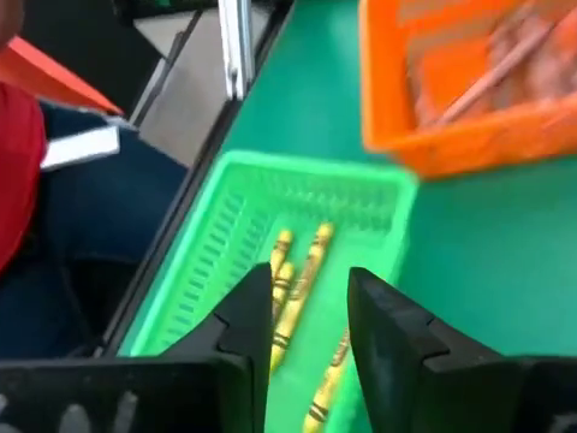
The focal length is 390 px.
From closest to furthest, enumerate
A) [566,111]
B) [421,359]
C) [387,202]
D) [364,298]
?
[421,359]
[364,298]
[566,111]
[387,202]

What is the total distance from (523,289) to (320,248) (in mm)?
103

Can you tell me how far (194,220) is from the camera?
0.215 m

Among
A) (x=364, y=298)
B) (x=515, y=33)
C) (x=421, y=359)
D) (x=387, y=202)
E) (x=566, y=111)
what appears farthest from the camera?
(x=515, y=33)

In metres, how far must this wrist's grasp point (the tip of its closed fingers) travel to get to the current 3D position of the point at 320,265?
0.122

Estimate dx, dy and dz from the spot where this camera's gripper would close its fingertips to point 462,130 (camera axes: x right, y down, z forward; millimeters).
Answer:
(67, -56, 60)

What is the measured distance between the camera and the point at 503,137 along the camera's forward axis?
0.176m

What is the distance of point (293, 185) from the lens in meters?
0.216

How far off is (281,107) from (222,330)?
0.843 ft

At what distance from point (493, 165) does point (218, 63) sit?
1699 millimetres

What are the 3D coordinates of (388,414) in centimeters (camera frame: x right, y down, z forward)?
(1.9, 3.8, 7.5)

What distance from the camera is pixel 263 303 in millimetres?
81

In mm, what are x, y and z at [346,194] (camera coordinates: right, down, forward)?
(29, -11, 198)

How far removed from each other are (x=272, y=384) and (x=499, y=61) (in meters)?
0.219

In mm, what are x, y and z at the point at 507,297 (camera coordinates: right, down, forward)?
(104, 39, 188)

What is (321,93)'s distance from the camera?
29.1 cm

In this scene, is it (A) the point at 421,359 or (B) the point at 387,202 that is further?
(B) the point at 387,202

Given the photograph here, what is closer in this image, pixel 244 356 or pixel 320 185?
pixel 244 356

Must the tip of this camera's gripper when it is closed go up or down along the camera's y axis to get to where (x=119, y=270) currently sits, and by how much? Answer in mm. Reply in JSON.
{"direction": "down", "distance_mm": 59}

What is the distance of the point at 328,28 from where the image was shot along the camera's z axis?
31.9 cm

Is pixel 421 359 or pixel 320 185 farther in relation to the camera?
pixel 320 185

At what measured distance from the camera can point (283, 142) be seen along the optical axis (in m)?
0.288

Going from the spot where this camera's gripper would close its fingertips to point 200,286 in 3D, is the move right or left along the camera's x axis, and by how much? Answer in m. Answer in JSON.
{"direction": "left", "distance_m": 0.056}

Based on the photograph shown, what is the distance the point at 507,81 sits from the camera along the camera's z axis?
217mm

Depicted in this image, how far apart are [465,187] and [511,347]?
0.278ft

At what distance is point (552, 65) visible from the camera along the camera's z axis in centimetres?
20.7
